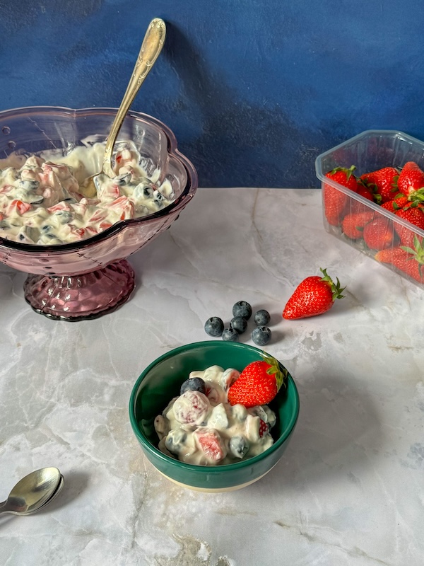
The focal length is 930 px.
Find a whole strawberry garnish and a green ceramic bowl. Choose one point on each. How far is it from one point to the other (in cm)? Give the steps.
Whole strawberry garnish: at (312, 297), depth: about 75.0 cm
Green ceramic bowl: at (169, 387), depth: about 66.0 cm
Difference across the image: about 12.7 cm
Depth difference = 75.0 - 66.0 = 9.0 cm
Distance = sqrt(difference across the image^2 + depth difference^2) = sqrt(12.7^2 + 9.0^2) = 15.6 cm
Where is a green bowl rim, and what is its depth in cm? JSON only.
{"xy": [223, 466], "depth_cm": 57.7}
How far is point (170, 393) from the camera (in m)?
0.661
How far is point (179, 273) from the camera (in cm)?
82.3
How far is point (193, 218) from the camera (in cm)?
89.5
